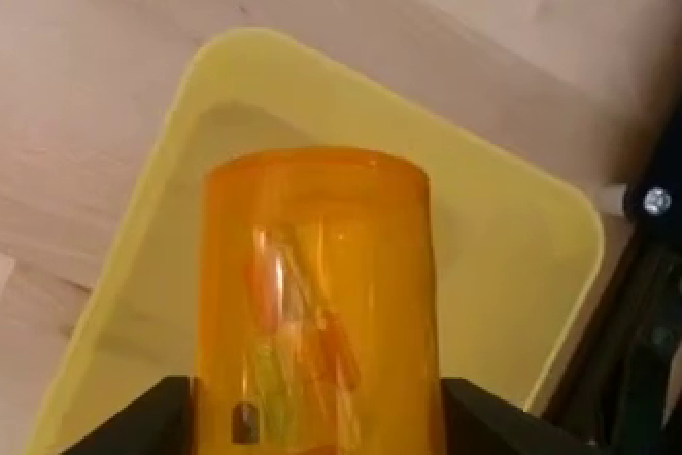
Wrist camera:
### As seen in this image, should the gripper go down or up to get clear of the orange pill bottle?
Down.

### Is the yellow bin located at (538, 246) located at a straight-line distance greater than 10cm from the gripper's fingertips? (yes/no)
Yes.

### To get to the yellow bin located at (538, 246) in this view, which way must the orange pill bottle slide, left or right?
Right.

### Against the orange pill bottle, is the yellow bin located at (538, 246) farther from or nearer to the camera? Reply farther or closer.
Farther.

